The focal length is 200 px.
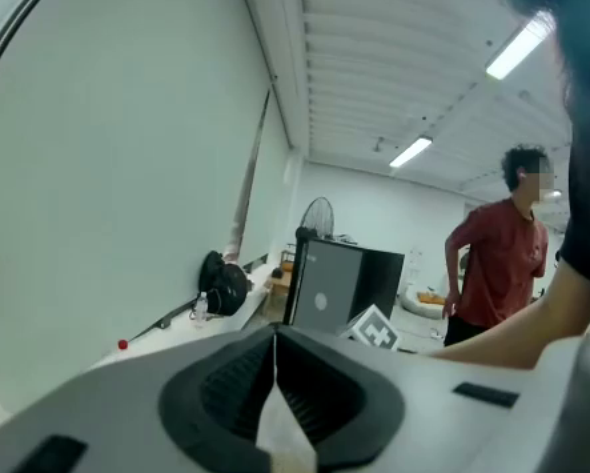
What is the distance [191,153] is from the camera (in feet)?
2.960

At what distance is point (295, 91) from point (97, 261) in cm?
244.8

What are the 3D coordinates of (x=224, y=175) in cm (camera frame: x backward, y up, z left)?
(-133.2, 43.9, 49.9)

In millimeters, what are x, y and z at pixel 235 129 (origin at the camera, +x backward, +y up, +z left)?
(-1318, 787, 430)

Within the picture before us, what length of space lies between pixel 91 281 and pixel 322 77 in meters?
2.760

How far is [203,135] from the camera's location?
0.956 m

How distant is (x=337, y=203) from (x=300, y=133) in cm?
163.8

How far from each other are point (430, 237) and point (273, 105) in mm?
4108

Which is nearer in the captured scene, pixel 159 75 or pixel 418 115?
pixel 159 75

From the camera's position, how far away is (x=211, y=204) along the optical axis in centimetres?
123.7

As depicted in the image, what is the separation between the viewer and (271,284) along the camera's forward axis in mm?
2295

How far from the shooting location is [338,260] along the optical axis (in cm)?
88.9

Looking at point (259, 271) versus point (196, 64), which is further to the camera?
point (259, 271)

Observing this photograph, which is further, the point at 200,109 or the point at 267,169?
the point at 267,169

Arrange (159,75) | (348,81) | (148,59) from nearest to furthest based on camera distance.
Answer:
(148,59)
(159,75)
(348,81)

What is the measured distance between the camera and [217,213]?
1.352 m

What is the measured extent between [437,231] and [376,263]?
4.313 meters

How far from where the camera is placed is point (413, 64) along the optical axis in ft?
4.899

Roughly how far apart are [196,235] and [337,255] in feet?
2.721

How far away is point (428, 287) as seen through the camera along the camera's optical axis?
3.931 m

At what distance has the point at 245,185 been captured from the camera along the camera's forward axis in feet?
5.846

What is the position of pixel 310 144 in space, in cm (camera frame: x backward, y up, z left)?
(-390.2, 189.0, -35.2)

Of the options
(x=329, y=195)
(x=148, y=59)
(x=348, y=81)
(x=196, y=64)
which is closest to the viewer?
(x=148, y=59)
